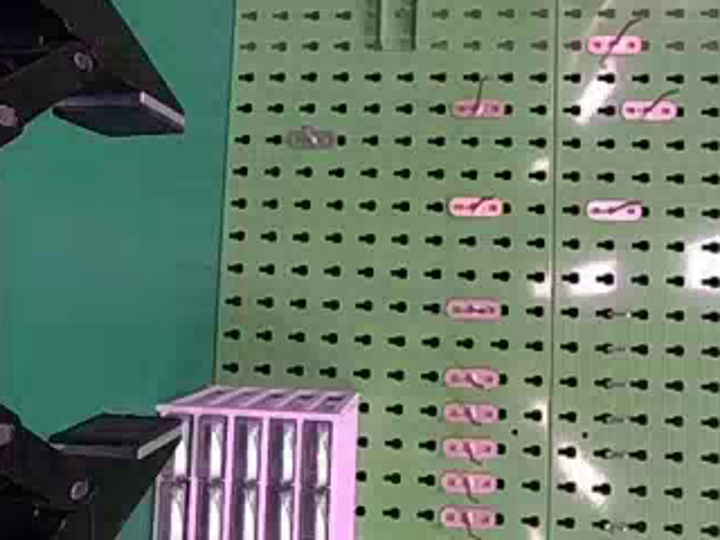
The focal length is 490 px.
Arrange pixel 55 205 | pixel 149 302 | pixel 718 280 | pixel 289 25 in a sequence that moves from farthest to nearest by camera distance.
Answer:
pixel 289 25, pixel 718 280, pixel 149 302, pixel 55 205

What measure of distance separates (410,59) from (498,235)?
30.0 centimetres

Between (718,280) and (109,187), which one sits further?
(718,280)

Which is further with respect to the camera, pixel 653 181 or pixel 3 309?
pixel 653 181

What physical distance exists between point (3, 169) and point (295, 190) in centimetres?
40.7

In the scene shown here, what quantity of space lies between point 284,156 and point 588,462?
25.02 inches

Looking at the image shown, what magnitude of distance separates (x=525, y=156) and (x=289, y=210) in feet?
1.193

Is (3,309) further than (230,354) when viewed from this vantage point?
No

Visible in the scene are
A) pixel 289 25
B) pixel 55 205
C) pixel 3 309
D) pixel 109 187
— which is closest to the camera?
pixel 3 309

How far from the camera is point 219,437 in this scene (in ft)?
1.897

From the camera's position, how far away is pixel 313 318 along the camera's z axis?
0.734 metres

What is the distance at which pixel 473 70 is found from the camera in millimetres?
723

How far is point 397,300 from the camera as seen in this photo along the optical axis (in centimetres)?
71.7

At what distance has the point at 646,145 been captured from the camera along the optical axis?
0.703 m

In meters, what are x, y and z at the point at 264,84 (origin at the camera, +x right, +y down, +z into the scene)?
(-0.146, -0.288, 0.768)

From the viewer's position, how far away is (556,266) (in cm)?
68.8

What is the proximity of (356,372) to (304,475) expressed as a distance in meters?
0.197

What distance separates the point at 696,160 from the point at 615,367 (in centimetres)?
32.5

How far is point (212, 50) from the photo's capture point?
71.1 centimetres

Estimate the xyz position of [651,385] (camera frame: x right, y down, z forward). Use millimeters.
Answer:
(417, 166, 658)

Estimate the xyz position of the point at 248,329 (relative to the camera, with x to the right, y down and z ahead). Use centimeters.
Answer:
(-16.5, 9.0, 74.7)

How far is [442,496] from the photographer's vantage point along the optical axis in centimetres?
69.1

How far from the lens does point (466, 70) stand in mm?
725
